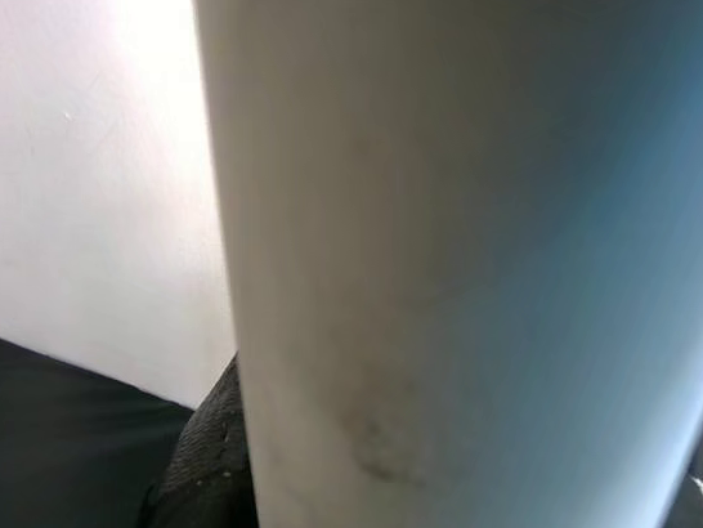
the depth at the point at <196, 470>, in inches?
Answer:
The point at <196, 470> sits about 3in away.
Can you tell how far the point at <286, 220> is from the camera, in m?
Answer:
0.05m or so.
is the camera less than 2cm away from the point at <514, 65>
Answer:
no
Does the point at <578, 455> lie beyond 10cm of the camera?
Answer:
no
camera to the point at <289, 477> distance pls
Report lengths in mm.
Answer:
It's roughly 64mm from the lens.
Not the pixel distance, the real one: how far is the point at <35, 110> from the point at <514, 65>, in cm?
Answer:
roughly 33cm
